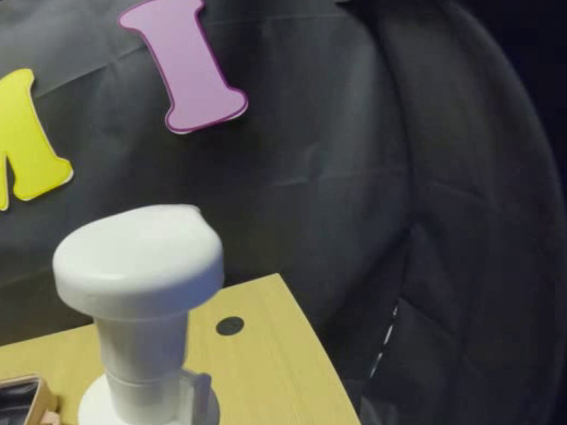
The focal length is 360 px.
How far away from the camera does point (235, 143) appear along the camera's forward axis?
717 mm

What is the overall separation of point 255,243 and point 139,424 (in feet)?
2.37

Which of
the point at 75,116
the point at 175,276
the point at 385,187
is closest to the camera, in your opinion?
the point at 175,276

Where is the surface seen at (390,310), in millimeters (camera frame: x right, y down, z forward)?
(324, 287, 987)

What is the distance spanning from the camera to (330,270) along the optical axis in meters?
0.87

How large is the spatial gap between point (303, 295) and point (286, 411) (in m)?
0.44

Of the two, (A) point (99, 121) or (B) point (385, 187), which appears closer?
(A) point (99, 121)

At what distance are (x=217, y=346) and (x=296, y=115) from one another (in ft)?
1.80

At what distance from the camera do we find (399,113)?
787 mm

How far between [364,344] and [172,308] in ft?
3.49

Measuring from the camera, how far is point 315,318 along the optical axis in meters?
0.91

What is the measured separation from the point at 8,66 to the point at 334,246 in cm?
84.2

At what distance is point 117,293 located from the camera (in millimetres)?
55

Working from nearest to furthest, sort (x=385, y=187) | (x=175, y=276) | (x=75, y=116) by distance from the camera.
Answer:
1. (x=175, y=276)
2. (x=75, y=116)
3. (x=385, y=187)

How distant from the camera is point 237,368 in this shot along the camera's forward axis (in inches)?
21.47

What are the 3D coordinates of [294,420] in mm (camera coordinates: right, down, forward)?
(37, 317, 430)

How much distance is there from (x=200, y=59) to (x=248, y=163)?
0.848ft

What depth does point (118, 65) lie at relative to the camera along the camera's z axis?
0.60 metres

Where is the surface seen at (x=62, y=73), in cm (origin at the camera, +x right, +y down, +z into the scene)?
(-37.9, -34.8, 57.6)

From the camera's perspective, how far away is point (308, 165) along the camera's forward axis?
0.78 meters

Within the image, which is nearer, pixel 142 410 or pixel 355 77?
pixel 142 410

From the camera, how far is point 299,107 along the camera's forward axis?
0.74 meters

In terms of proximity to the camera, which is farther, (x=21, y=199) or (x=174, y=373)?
(x=21, y=199)
